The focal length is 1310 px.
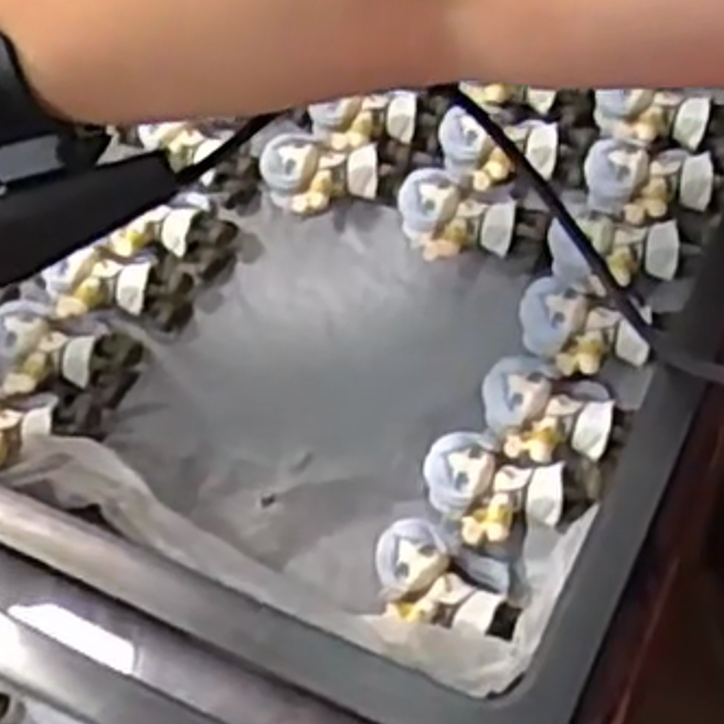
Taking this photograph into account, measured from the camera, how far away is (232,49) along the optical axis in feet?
1.197

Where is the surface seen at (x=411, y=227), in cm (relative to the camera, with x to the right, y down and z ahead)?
(1.9, -5.2, 50.7)

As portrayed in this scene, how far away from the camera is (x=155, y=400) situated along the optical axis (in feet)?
1.676

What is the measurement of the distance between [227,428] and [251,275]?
0.068 m

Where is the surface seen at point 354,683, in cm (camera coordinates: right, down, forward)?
(-0.1, 8.8, 37.1)

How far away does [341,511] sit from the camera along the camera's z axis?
47.4cm

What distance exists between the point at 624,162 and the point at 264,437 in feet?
0.547

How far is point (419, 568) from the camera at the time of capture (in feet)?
1.436

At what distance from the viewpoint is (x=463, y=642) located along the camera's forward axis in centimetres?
42.3

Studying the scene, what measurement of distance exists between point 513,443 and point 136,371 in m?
0.158

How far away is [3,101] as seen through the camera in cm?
37.3

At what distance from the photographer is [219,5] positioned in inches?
14.02

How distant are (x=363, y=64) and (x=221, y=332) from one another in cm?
17.8

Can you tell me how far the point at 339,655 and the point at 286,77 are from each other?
16.4 centimetres

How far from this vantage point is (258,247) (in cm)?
53.2

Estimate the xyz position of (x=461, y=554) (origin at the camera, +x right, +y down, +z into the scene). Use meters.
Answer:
(0.034, 0.065, 0.448)

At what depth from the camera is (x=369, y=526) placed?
471mm

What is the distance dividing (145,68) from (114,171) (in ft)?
0.146
